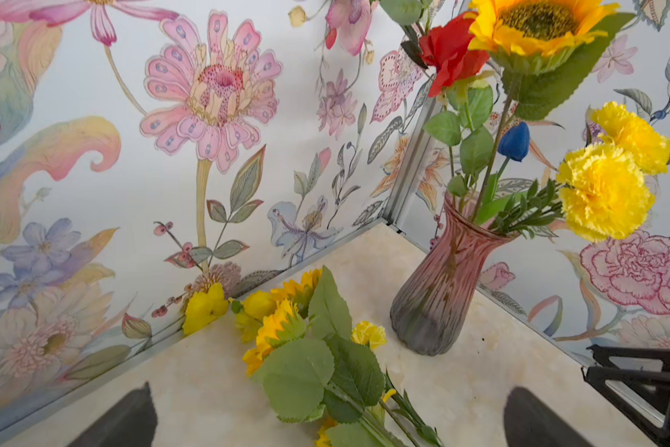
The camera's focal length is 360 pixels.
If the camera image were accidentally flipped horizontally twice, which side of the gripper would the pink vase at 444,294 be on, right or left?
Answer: right
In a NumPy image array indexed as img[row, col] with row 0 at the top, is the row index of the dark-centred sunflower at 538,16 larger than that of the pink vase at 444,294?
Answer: no
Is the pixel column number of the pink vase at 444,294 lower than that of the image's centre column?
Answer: no
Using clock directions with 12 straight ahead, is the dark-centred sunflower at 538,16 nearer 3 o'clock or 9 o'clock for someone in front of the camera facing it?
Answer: 9 o'clock
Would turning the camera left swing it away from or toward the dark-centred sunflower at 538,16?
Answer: away from
